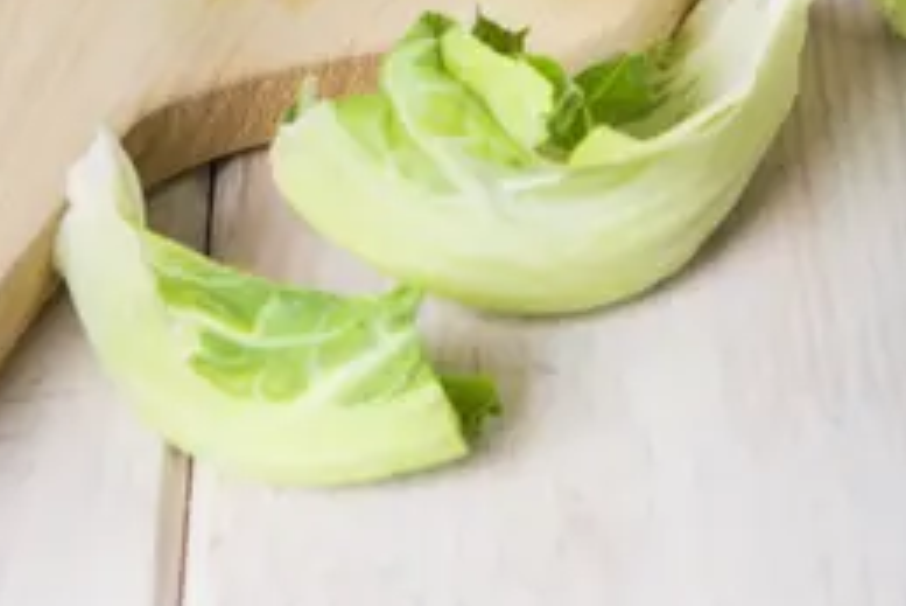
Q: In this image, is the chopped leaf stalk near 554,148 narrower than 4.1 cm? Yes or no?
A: no
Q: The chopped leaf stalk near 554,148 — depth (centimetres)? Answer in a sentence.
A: The chopped leaf stalk near 554,148 appears at a camera distance of 107.1 cm.
